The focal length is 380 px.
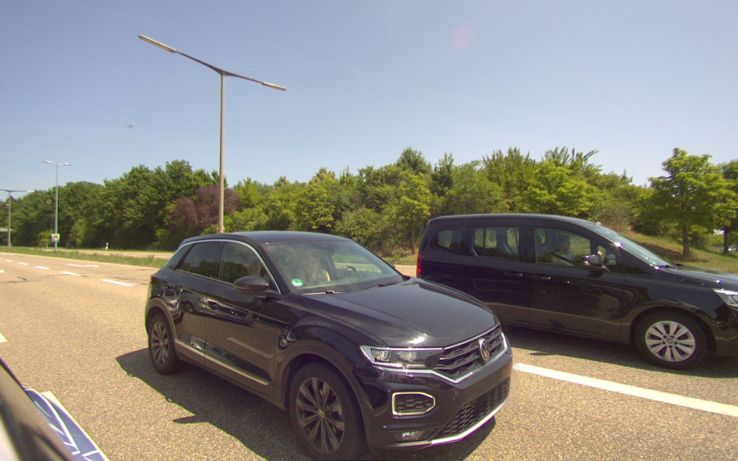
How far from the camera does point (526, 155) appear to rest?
1271 inches

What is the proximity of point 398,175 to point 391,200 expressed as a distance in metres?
2.89

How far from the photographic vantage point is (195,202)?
4948 centimetres

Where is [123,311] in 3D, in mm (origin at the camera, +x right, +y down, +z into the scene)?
(-4935, 1644, 7892)

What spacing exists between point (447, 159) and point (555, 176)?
31.2 ft

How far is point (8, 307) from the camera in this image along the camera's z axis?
858 cm

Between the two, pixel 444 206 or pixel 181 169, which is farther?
pixel 181 169

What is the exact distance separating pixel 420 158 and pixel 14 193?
61.9 meters

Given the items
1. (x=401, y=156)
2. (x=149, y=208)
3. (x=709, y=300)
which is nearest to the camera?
(x=709, y=300)

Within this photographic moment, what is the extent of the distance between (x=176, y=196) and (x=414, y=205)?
1673 inches

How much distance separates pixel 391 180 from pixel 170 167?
1541 inches

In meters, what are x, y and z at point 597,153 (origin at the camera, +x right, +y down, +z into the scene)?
(22.08, -6.98, 36.20)

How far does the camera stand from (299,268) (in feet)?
14.1

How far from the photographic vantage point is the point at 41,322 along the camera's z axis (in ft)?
22.6

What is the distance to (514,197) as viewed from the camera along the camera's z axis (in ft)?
100

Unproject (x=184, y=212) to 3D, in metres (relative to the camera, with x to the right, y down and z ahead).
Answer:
(-21.98, -2.00, 47.08)

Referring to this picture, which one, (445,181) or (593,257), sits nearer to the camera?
(593,257)

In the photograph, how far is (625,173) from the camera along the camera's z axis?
39.9 m

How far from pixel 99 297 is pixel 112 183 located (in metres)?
71.5

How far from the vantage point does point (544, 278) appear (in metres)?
5.09

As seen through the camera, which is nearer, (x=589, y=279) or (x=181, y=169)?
(x=589, y=279)

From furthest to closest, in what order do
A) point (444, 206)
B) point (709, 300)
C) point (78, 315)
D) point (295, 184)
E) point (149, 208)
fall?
1. point (149, 208)
2. point (295, 184)
3. point (444, 206)
4. point (78, 315)
5. point (709, 300)

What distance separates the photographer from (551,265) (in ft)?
16.7
